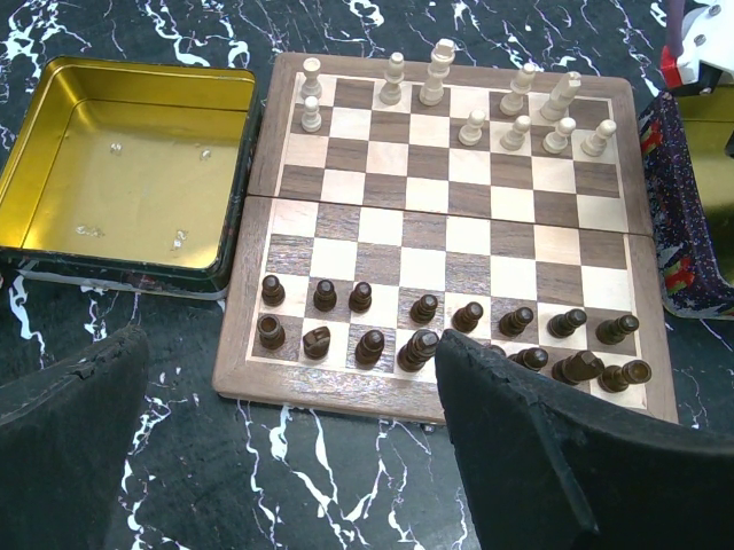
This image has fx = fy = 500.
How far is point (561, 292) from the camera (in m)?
0.33
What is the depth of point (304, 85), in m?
0.39
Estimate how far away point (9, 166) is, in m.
0.36
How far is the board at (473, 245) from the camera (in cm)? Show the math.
Real size: about 28.7 cm
Edge pixels: (241, 226), (655, 261)
Size in pixels = sqrt((655 - 241)^2 + (261 - 226)^2) = 415 px
Distance = focal length * real size / size in pixels = 500 * 28.7 / 415 = 34.6 cm
